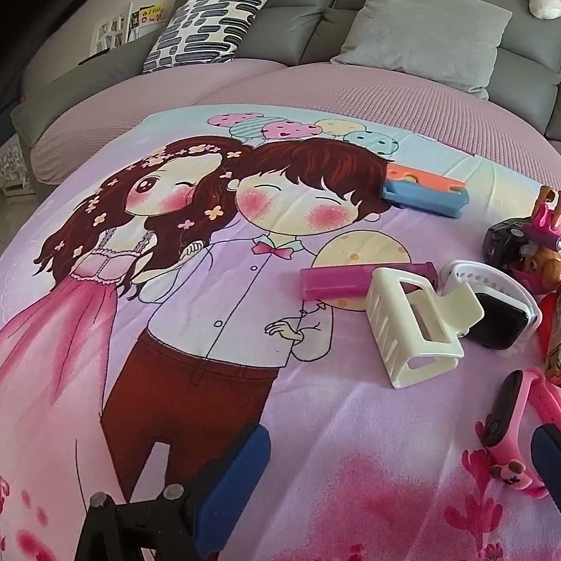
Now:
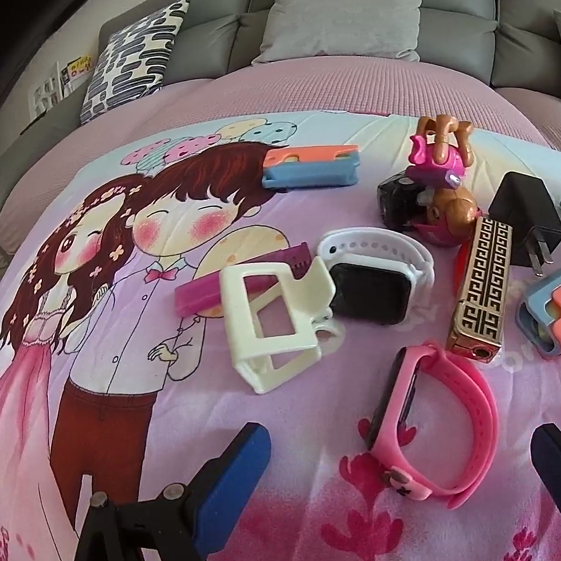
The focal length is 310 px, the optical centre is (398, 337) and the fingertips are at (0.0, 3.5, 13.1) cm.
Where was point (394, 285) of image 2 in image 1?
[509, 319]
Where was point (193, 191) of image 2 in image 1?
[305, 177]
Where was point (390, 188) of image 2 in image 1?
[504, 235]
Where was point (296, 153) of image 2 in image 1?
[414, 174]
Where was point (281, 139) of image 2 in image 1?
[385, 152]
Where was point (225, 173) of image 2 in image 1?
[337, 170]
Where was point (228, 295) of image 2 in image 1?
[390, 294]
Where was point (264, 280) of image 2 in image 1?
[410, 289]
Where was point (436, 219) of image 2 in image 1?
[532, 270]
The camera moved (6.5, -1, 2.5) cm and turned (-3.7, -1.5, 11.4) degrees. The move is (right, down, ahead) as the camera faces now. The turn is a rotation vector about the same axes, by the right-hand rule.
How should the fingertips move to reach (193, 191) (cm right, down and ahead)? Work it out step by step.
Same point in image 1: (305, 177)
Lens distortion: too large to triangulate
Depth: about 17.7 cm
Right of the camera: about -15.5 cm
Down from the camera: about -11.1 cm
Offset = (right, down, depth) - fingertips = (-15.5, -11.1, 17.7) - (0.0, 3.5, 13.1) = (-15.5, -14.6, 4.6) cm
Between the fingers? no
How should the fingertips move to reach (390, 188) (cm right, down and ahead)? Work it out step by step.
Same point in image 1: (504, 235)
Lens distortion: too large to triangulate
Depth: about 16.1 cm
Right of the camera: about -0.5 cm
Down from the camera: about -8.5 cm
Offset = (right, down, depth) - fingertips = (-0.5, -8.5, 16.1) - (0.0, 3.5, 13.1) = (-0.5, -12.0, 3.0) cm
Between the fingers? no
